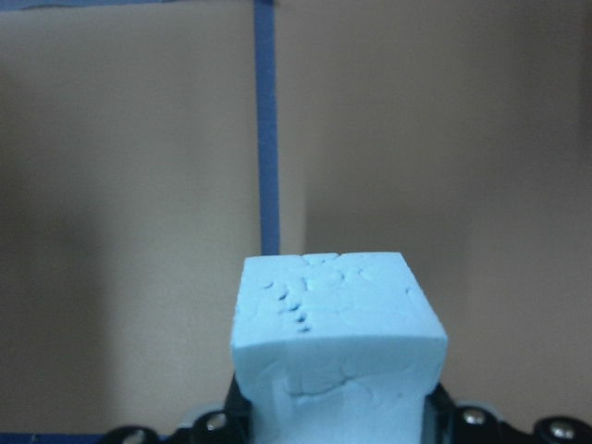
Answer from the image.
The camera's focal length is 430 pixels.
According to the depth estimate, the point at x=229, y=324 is 23cm from the camera.
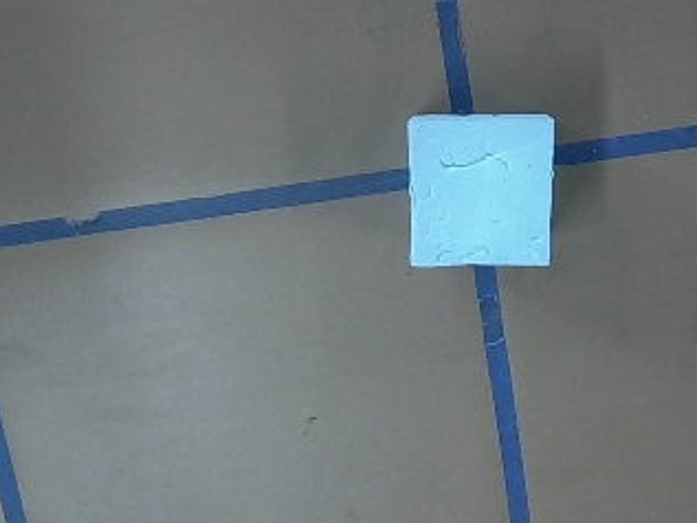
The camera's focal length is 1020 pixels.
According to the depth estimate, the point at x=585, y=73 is 46cm from the camera.
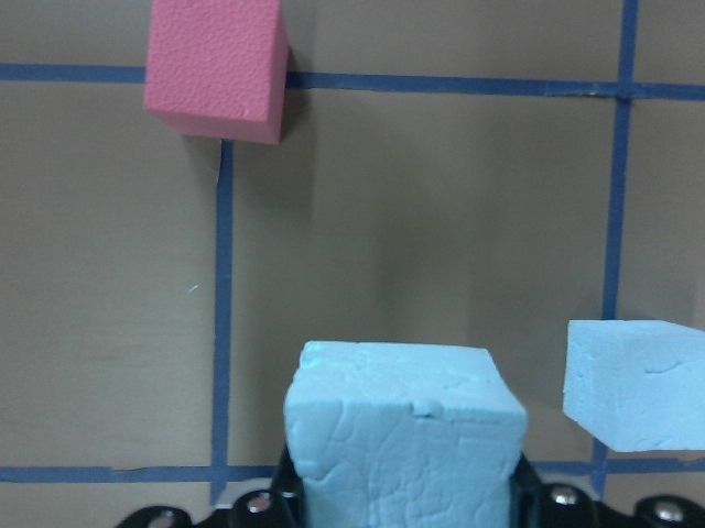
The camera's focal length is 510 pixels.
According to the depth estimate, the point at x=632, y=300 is 32cm from the camera.
